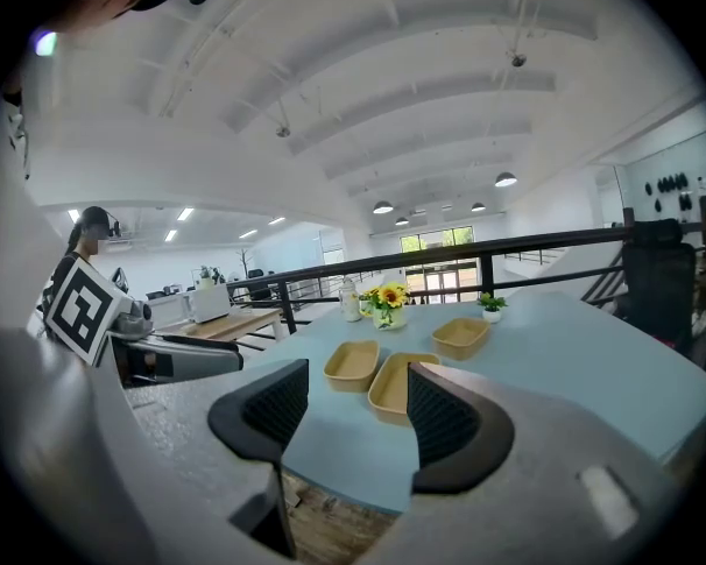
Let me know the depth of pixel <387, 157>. 12.0 feet.
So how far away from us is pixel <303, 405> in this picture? 0.3 feet.
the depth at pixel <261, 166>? 9.1 feet.
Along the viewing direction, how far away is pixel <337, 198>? 16.3 feet.
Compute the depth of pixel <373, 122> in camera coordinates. 8.8 feet.
